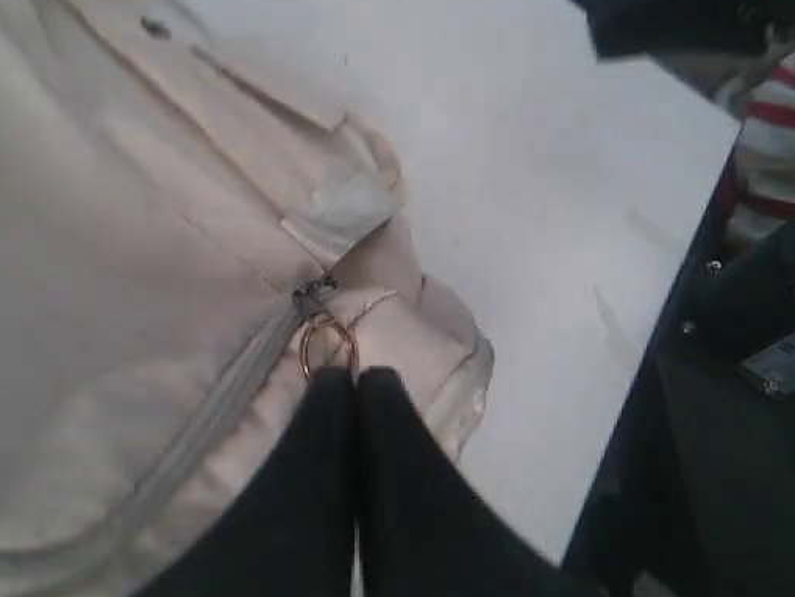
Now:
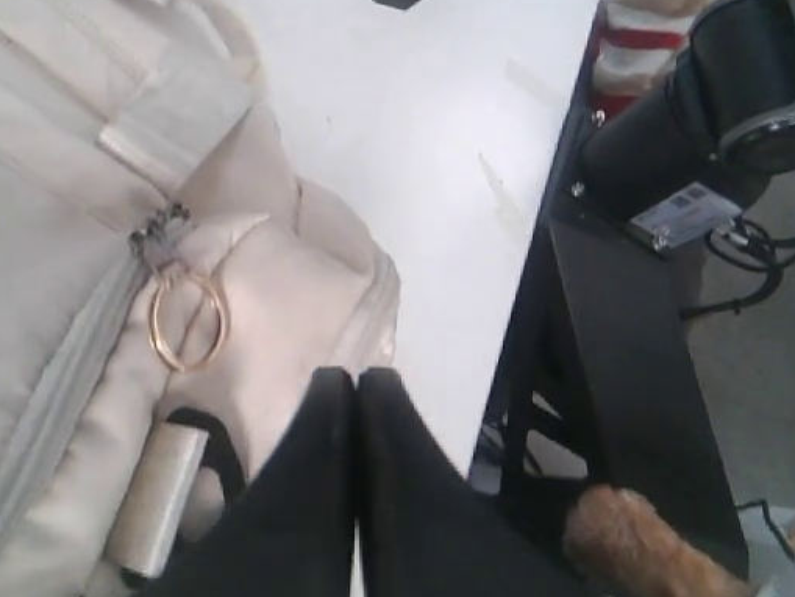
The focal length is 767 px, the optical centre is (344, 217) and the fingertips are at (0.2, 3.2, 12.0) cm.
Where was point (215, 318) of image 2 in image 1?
[348, 358]
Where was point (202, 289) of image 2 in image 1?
[340, 336]
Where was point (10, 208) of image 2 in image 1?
[211, 268]
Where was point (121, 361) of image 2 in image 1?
[278, 375]
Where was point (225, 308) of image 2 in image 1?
[356, 352]
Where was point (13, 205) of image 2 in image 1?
[214, 266]
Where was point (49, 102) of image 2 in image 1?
[246, 197]
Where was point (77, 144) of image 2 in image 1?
[264, 228]
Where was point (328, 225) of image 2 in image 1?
[443, 309]
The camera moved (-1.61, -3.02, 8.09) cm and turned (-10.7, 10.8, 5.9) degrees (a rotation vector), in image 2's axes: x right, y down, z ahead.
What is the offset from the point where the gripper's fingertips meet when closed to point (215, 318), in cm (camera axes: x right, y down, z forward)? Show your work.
Match in image 1: (348, 358)
Lens distortion: small
Corrected for the turn = (348, 358) rotated by (10.7, -10.8, -5.9) degrees = (210, 220)
Disparity in y = 220 - 318 = -98 px
Pixels from centre = 220 - 217 = 3 px
Depth = (focal length * move down - pixels from centre * move ahead) / disparity = (767 * (-3.02) - 3 * 8.09) / (-98) = (-2316.34 - 24.27) / (-98) = -2340.61 / (-98) = 23.9 cm
Right of the camera = (x - centre x) * depth / focal length = (215 - 344) * 23.9 / 767 = -4.0 cm
Down from the camera = (y - centre y) * depth / focal length = (318 - 217) * 23.9 / 767 = 3.1 cm
From the fingertips = (right, down, depth) - fingertips = (-4.0, 3.1, 23.9) - (0.2, 3.2, 12.0) = (-4.2, -0.1, 11.9) cm
Between the fingers? no
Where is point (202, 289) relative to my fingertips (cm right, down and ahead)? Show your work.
Match in image 1: (340, 336)
Lens distortion: small
Corrected for the turn = (340, 336) rotated by (10.7, -10.8, -5.9) degrees = (199, 200)
Disparity in y = 200 - 289 = -89 px
Pixels from centre = 200 - 217 = -17 px
Depth = (focal length * move down - pixels from centre * move ahead) / disparity = (767 * (-3.02) - (-17) * 8.09) / (-89) = (-2316.34 - (-137.53)) / (-89) = -2178.81 / (-89) = 24.5 cm
Right of the camera = (x - centre x) * depth / focal length = (202 - 344) * 24.5 / 767 = -4.5 cm
Down from the camera = (y - centre y) * depth / focal length = (289 - 217) * 24.5 / 767 = 2.3 cm
From the fingertips = (right, down, depth) - fingertips = (-4.5, 2.3, 24.5) - (0.2, 3.2, 12.0) = (-4.7, -0.9, 12.5) cm
Between the fingers? no
